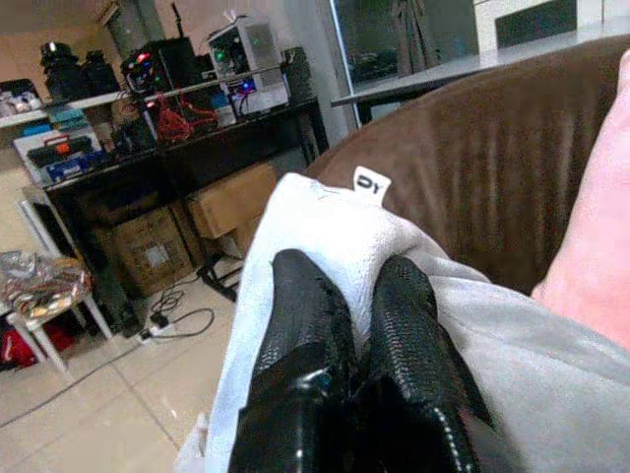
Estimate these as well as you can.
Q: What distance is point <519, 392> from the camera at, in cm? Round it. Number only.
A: 8
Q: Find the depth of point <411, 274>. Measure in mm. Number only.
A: 78
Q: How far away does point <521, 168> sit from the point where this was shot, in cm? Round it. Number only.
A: 59
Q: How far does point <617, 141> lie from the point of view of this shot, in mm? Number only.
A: 429
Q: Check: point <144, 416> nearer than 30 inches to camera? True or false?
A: False
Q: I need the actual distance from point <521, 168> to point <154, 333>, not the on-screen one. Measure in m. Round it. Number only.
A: 1.42
